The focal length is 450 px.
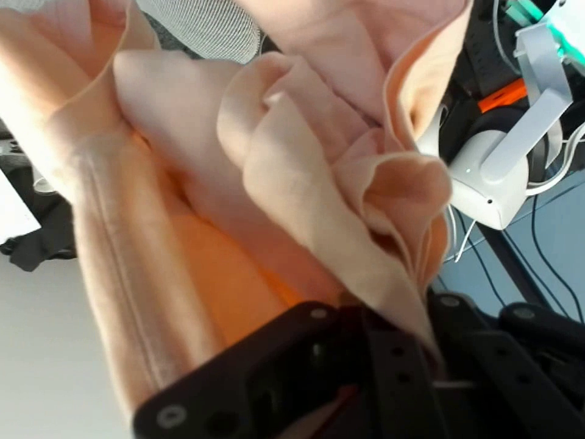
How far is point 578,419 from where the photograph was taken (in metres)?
0.073

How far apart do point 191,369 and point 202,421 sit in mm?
45

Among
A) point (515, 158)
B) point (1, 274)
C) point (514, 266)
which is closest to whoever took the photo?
point (515, 158)

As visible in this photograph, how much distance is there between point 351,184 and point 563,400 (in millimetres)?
79

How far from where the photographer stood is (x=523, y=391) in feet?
0.273

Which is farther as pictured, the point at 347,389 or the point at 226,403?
the point at 347,389

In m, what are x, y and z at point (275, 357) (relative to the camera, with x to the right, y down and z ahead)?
(-0.004, 0.031, 0.102)

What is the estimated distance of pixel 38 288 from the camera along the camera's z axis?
161.9 centimetres

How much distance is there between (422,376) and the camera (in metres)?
0.089

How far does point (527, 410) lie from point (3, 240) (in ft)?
5.722

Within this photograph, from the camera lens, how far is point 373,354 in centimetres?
9.6

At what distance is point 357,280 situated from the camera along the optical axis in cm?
12.2

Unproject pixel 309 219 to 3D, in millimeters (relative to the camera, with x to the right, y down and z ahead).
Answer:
(5, 0, 130)

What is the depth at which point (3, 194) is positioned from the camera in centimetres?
141.9

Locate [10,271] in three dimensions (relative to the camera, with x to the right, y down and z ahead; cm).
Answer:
(-96.6, 17.7, 157.6)

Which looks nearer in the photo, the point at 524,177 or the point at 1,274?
the point at 524,177

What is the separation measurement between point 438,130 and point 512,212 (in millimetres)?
141

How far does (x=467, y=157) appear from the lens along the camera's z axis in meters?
0.520

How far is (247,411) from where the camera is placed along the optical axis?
3.48 inches

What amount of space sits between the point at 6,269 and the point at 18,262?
0.055 m

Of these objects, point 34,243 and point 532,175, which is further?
point 34,243

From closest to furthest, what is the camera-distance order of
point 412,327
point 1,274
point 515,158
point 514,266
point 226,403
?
point 226,403, point 412,327, point 515,158, point 514,266, point 1,274
